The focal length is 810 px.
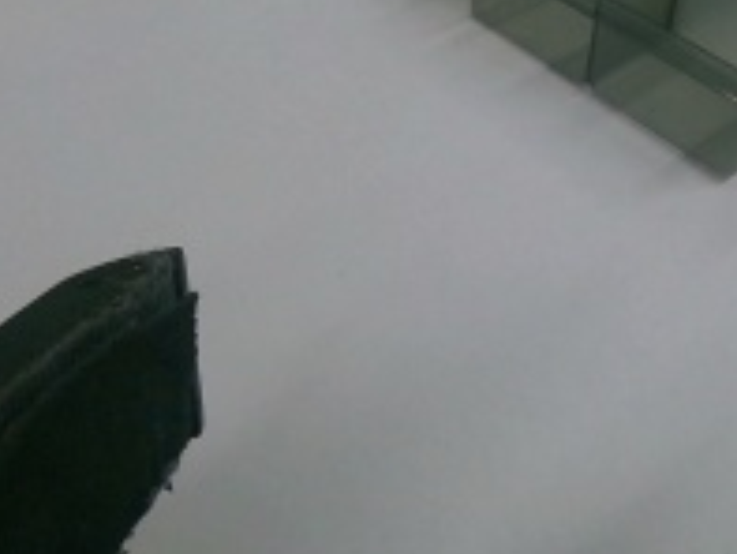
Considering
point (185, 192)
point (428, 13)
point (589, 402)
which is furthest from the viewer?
point (428, 13)

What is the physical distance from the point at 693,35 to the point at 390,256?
5.77 inches

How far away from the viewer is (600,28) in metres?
0.259

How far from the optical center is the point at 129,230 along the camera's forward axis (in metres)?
0.261

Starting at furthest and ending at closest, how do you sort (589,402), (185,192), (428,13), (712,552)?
(428,13) → (185,192) → (589,402) → (712,552)

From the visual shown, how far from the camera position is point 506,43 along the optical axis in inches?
12.06

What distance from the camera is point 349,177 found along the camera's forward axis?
0.267 meters

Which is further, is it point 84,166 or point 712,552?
point 84,166

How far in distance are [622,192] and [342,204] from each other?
9.1 centimetres

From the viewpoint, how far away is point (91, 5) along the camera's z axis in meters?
0.333

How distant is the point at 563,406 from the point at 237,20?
7.93 inches

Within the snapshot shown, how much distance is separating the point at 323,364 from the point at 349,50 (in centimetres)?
13.7

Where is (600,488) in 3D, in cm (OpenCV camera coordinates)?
(5.7, 5.2, 19.7)

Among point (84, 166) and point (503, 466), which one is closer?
point (503, 466)

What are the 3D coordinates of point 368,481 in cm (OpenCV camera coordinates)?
(0.1, 5.0, 20.5)

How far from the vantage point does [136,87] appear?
0.301 metres

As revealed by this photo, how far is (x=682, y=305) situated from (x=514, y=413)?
62 millimetres

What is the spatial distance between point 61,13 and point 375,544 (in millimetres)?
244

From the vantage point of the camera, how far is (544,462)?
20.3 cm

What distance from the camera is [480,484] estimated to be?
0.659ft

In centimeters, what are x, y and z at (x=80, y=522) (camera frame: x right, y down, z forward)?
(-2.2, 1.9, 7.2)

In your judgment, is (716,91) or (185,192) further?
(185,192)

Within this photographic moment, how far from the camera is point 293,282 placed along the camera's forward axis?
24.3 centimetres
